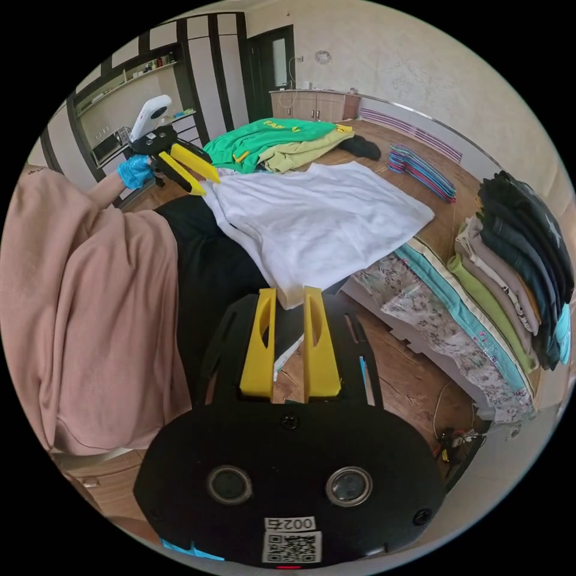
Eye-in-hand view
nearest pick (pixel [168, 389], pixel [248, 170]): pixel [168, 389]
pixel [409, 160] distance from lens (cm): 53.7
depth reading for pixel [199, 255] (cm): 22.9
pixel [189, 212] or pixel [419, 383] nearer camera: pixel [189, 212]
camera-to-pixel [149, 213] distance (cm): 22.4
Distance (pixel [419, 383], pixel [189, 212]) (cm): 129.2
